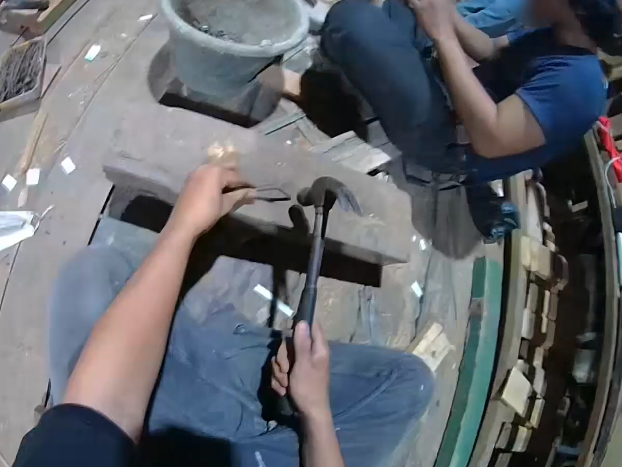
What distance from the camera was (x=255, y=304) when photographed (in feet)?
1.933

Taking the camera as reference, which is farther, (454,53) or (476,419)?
(476,419)

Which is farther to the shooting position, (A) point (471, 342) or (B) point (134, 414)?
(A) point (471, 342)

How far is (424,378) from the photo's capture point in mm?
450

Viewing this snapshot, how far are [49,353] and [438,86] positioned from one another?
0.840m

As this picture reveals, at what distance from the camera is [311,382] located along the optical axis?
0.358 meters

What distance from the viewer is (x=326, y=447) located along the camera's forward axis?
337mm

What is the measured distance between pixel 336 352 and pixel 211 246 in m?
0.288

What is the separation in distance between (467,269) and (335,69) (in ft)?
2.358

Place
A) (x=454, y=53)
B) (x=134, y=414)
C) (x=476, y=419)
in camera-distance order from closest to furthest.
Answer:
(x=134, y=414), (x=454, y=53), (x=476, y=419)

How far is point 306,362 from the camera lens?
367 millimetres

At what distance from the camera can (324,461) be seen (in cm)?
32.9

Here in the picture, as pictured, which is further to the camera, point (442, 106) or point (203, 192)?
point (442, 106)

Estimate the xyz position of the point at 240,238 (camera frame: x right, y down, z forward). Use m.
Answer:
(-0.129, 0.009, 0.574)

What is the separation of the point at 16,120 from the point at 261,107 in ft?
1.842

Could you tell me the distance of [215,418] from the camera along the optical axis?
0.357 m

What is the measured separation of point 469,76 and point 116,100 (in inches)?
28.39

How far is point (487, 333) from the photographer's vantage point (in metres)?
0.845

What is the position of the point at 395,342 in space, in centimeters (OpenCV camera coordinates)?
(21.8, 26.6, 74.1)

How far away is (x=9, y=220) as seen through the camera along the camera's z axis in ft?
1.241

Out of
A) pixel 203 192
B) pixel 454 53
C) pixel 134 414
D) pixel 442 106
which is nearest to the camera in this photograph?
pixel 134 414

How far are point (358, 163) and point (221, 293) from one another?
40.0 centimetres

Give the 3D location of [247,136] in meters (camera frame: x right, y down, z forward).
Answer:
(-0.102, -0.162, 0.501)
